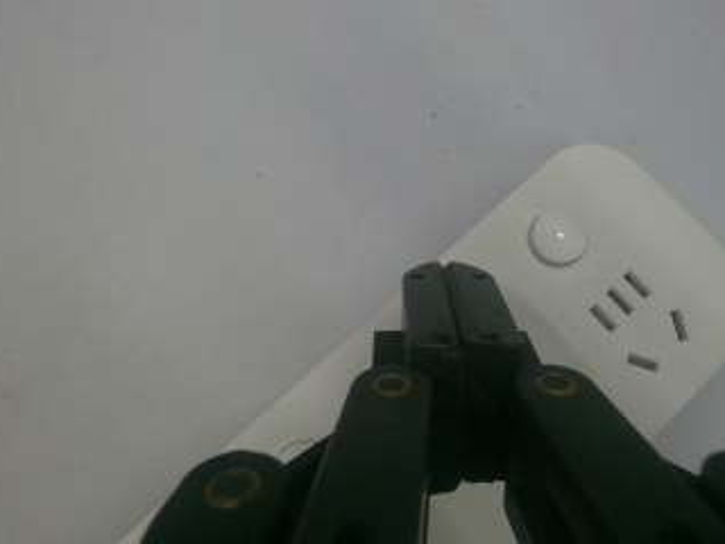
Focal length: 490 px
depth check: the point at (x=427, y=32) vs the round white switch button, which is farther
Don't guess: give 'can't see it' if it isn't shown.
The point at (x=427, y=32), by depth.
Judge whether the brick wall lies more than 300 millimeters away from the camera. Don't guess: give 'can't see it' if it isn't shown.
can't see it
